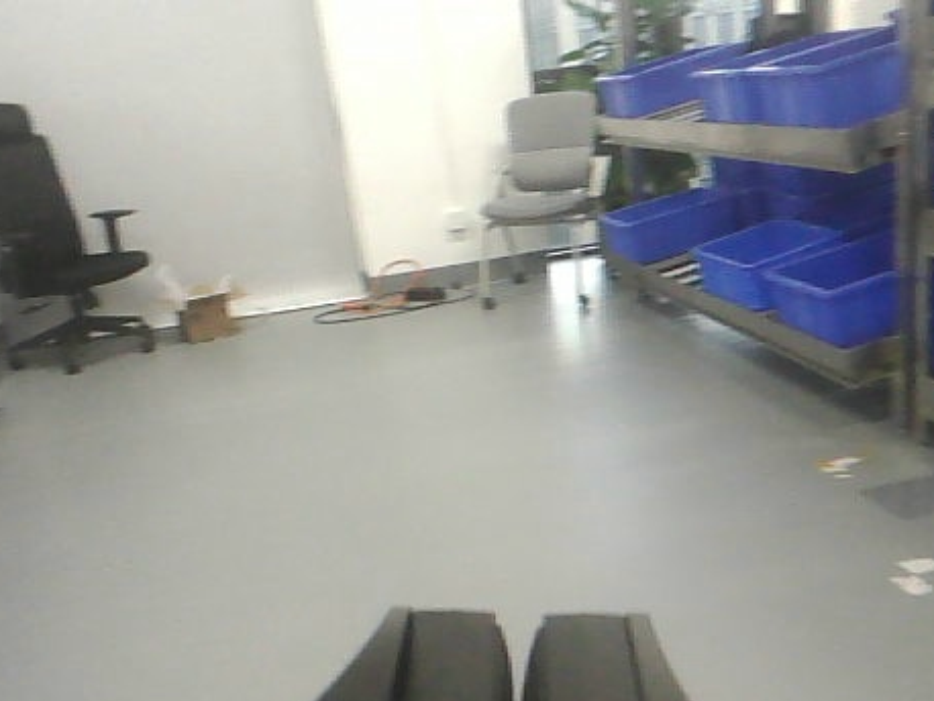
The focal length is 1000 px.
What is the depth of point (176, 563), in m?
2.338
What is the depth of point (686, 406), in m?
2.863
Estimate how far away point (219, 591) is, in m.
2.176
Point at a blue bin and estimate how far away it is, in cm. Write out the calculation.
Location: (722, 270)
Edges: (703, 288), (836, 240)
Size in the image = sqrt((836 - 703)**2 + (288 - 240)**2) = 141 px
Real size ~ 43.1 cm
Distance from the camera = focal length * real size / size in the image = 1000 * 43.1 / 141 = 305.7 cm
